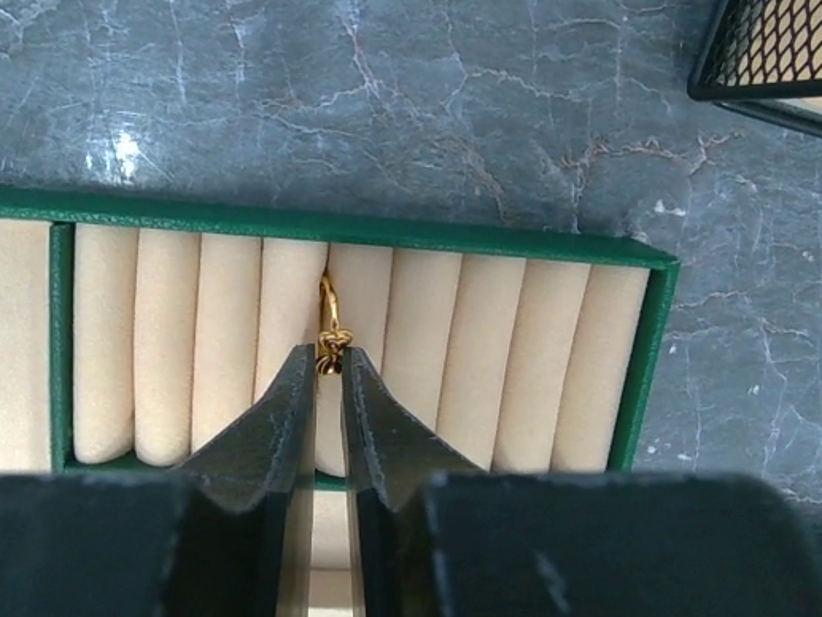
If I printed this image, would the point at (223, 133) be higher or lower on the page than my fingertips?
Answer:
higher
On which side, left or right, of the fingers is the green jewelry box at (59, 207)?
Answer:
left
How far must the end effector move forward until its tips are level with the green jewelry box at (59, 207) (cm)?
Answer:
2.4 cm
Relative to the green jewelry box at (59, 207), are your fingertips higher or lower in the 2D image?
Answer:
lower
